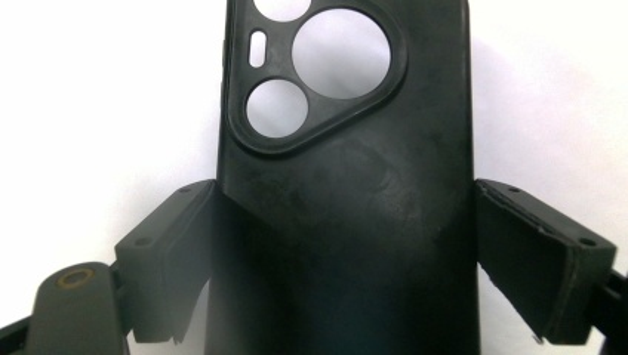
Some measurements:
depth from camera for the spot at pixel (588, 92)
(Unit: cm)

14.2 cm.

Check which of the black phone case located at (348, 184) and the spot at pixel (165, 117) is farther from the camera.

The spot at pixel (165, 117).

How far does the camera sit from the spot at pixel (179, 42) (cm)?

The spot at pixel (179, 42) sits about 15.0 cm away.

